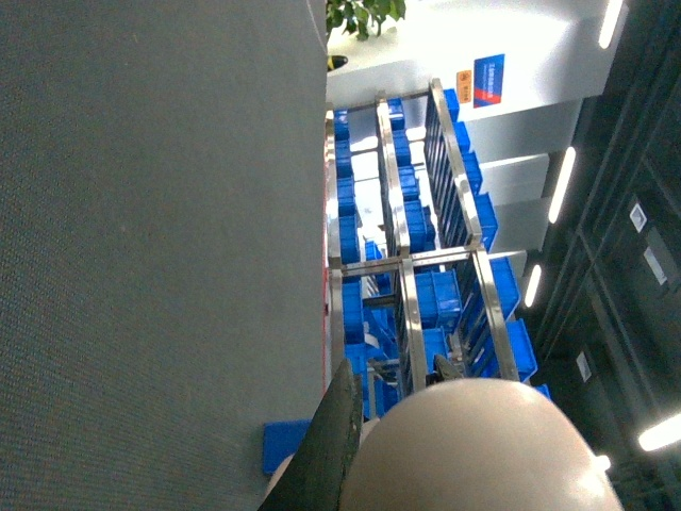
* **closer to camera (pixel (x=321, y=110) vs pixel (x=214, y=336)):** pixel (x=214, y=336)
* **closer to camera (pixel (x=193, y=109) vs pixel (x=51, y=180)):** pixel (x=51, y=180)
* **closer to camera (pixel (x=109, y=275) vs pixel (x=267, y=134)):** pixel (x=109, y=275)
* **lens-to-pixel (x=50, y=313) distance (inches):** 8.1
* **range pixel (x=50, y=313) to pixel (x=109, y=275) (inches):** 1.8
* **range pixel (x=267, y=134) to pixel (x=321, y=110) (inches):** 18.4
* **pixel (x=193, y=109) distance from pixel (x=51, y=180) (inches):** 7.7
